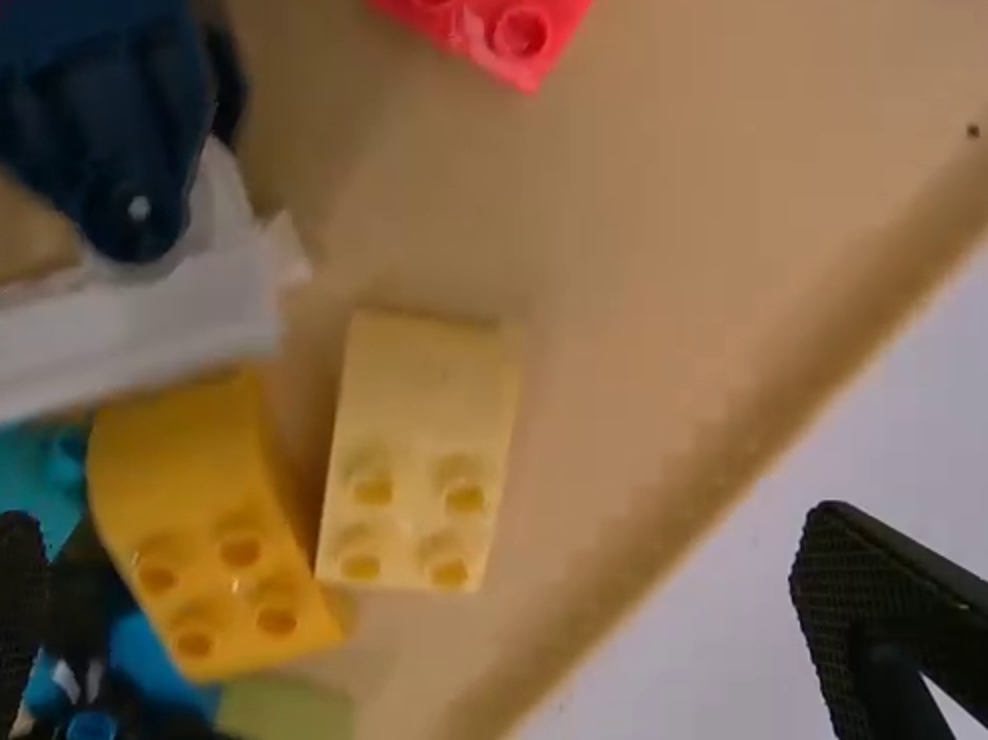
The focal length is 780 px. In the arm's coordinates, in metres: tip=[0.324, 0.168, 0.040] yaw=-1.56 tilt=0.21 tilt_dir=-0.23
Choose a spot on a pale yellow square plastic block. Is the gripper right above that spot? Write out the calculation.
Pale yellow square plastic block: at (429, 401)
Spot straight below the gripper: (411, 396)
Gap right in the image: about 0.003 m
Gap up in the image: about -0.001 m
Image right, in the arm's axes = (cos(yaw), sin(yaw)) = (cos(-1.56), sin(-1.56)) = (0.011, -1.000)
Image up, in the arm's axes = (-sin(yaw), cos(yaw)) = (1.000, 0.011)
Move = gap right * image right + gap up * image up = 0.003 * (0.011, -1.000) + (-0.001) * (1.000, 0.011) = (-0.001, -0.003) m
Target = tip + move = (0.324, 0.168) + (-0.001, -0.003) = (0.323, 0.165) m
Distance to move = sqrt((-0.001)^2 + (-0.003)^2) = 0.003 m
Lined up (within 0.02 m)? 0.003 < 0.02, so yes
